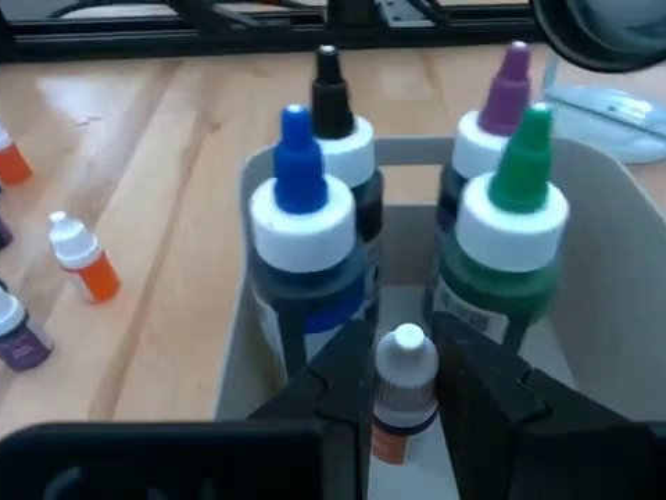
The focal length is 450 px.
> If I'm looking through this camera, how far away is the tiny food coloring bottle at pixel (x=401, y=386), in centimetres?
8.9cm
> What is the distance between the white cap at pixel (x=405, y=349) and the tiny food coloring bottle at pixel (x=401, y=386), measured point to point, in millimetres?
8mm
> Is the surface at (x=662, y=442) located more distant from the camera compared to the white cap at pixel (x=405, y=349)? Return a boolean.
False
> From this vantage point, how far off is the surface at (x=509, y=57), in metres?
0.125m
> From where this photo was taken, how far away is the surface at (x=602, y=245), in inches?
6.0in
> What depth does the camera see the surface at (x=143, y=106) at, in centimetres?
38.7cm
